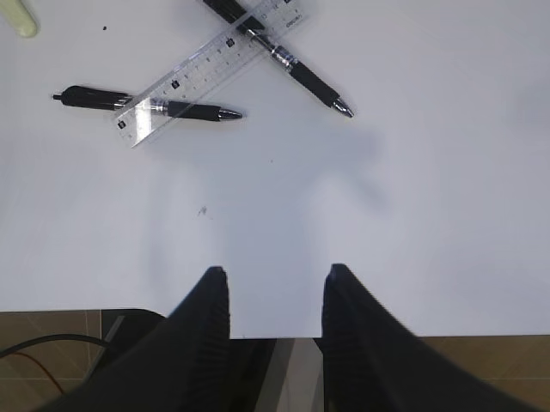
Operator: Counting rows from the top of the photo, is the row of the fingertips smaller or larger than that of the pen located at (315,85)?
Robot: larger
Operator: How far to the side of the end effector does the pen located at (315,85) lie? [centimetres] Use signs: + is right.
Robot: 3.4
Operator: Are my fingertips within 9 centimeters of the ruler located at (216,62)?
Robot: no
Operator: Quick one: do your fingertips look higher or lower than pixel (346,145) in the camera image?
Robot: lower
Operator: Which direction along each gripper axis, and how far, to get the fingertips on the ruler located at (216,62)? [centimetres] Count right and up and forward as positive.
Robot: (-3.6, 3.1, 21.5)
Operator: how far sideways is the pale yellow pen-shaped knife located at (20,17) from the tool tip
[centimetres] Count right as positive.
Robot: -19.0
